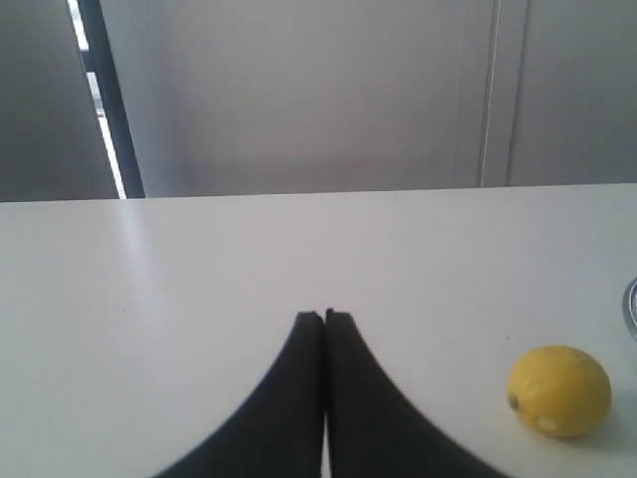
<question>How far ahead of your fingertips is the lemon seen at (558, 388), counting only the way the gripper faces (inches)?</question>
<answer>around 5.7 inches</answer>
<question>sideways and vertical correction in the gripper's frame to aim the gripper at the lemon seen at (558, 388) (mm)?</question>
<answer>146 millimetres right; 132 millimetres down</answer>
